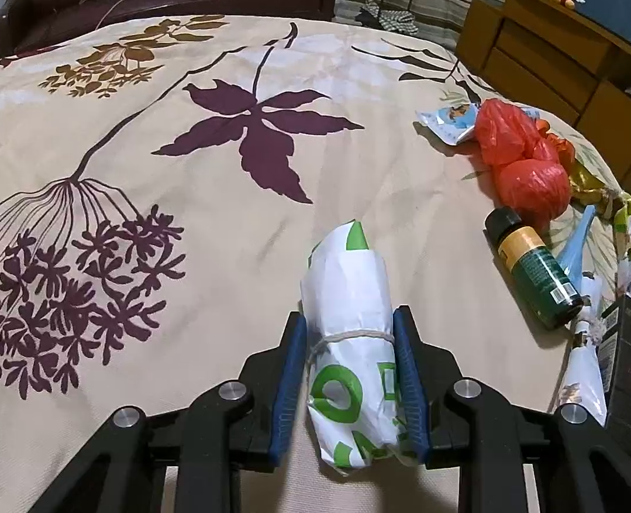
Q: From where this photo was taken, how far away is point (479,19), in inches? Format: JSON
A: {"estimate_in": 60}
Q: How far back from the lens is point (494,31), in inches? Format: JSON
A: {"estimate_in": 57}
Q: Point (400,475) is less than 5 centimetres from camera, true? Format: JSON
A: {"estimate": false}
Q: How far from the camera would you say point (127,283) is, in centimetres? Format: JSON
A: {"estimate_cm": 14}
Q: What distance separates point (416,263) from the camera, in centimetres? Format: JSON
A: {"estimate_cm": 16}
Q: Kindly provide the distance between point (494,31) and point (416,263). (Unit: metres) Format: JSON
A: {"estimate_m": 1.97}
